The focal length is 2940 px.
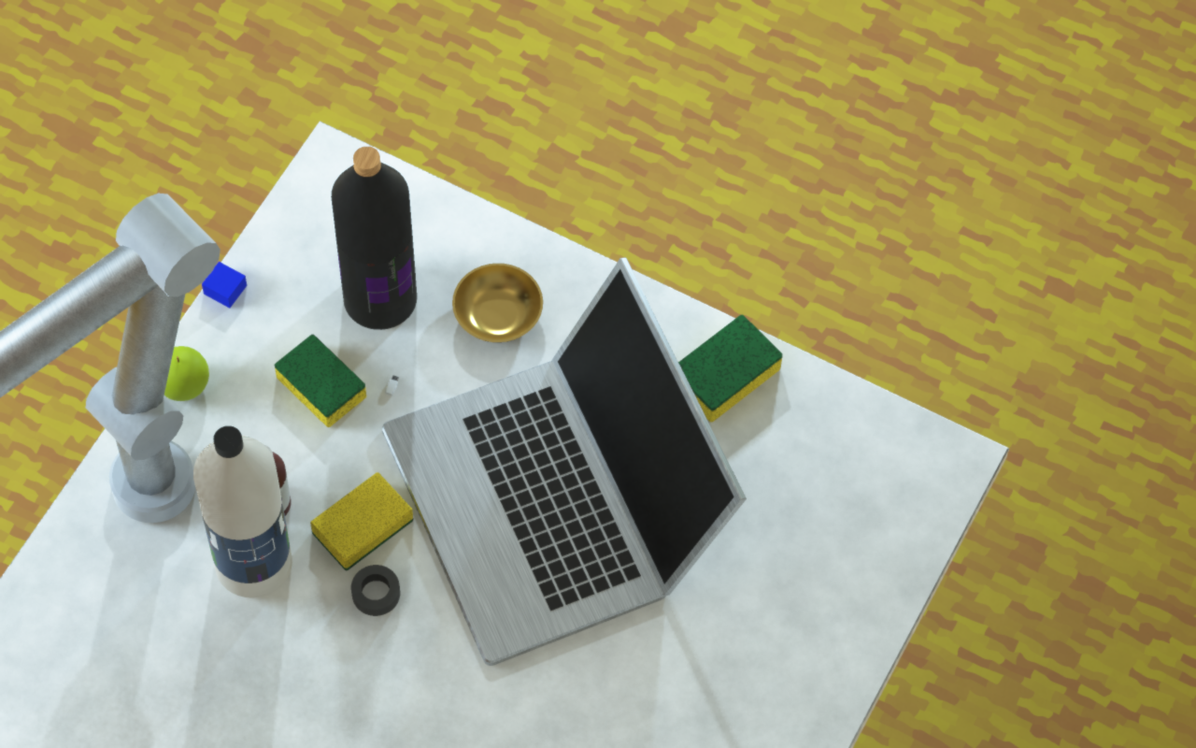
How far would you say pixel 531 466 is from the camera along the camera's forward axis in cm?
339.0

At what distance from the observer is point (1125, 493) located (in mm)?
4227

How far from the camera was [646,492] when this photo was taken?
10.905ft

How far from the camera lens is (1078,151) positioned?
450.0 cm

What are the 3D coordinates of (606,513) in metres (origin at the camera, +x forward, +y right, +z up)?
(3.363, 0.010, -0.160)

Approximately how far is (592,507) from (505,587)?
14.1 centimetres

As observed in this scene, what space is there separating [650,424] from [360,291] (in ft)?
1.263

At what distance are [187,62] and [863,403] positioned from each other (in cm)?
154.0

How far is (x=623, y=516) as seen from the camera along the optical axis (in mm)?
3363

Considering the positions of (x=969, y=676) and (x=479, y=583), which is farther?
(x=969, y=676)

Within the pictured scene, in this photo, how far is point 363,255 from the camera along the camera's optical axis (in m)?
3.336

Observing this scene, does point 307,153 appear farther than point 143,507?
Yes

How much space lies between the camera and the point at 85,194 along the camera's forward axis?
4.433 m

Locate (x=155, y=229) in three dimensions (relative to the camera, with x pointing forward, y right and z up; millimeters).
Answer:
(2983, -449, 146)

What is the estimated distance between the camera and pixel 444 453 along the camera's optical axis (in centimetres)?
339.7

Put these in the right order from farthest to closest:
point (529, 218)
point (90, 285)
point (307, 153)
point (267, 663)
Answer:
point (529, 218) → point (307, 153) → point (267, 663) → point (90, 285)

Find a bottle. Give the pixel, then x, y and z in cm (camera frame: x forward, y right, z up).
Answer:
(243, 513), at (312.9, -37.7, -14.9)

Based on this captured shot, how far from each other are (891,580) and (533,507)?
0.416m
